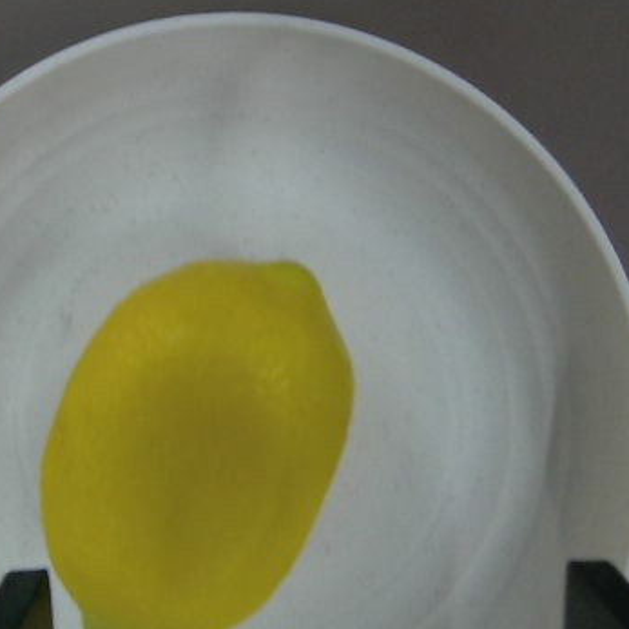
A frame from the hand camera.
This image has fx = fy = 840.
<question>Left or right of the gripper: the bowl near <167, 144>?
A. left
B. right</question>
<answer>A.</answer>
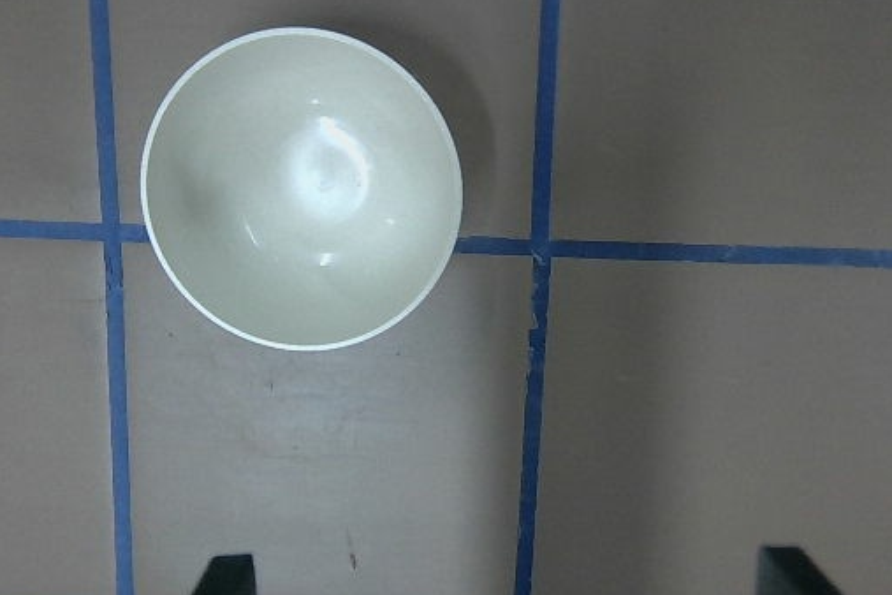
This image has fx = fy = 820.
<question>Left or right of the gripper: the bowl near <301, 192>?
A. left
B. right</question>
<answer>A.</answer>
